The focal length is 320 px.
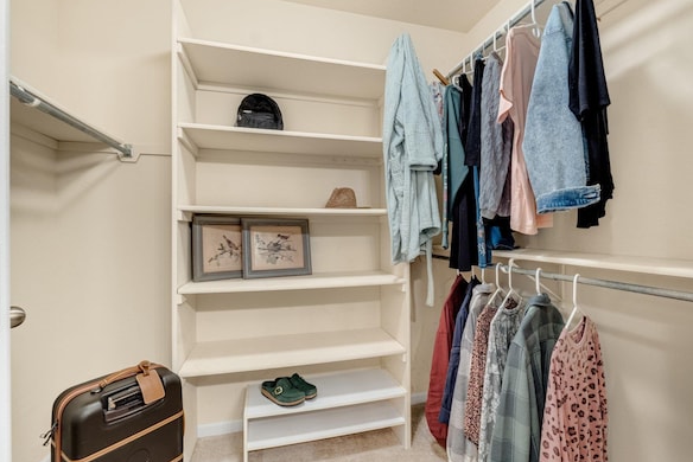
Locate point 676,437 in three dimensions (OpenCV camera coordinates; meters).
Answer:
(1.06, 0.67, 1.03)

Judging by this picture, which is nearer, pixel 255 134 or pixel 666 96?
pixel 666 96

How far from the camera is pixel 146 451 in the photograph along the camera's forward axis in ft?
3.87

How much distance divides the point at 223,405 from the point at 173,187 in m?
1.23

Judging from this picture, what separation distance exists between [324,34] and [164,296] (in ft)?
5.75

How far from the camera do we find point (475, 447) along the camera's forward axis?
133cm

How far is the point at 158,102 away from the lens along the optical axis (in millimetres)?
1730

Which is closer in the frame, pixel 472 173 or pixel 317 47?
pixel 472 173

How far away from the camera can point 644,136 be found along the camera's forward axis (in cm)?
112

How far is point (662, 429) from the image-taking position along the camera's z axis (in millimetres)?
1072

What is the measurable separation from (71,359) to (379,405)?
5.23 ft

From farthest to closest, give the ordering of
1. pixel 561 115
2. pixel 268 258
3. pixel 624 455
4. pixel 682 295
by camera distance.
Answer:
1. pixel 268 258
2. pixel 624 455
3. pixel 561 115
4. pixel 682 295

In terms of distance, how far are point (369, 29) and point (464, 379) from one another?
6.64ft

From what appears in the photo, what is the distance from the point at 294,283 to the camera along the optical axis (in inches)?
63.0

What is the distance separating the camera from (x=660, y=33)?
1.06 m

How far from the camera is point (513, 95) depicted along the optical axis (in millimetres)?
1123

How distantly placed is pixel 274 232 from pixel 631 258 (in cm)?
154

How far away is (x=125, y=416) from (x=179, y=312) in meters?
0.43

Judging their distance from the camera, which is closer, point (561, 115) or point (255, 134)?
point (561, 115)

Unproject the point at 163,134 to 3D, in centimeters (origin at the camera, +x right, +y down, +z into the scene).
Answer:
(-97, -51, 173)

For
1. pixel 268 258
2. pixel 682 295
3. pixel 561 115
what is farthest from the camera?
pixel 268 258

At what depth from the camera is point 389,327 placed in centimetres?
188

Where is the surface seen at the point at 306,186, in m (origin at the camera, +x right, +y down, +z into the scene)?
(-0.23, -0.26, 1.91)
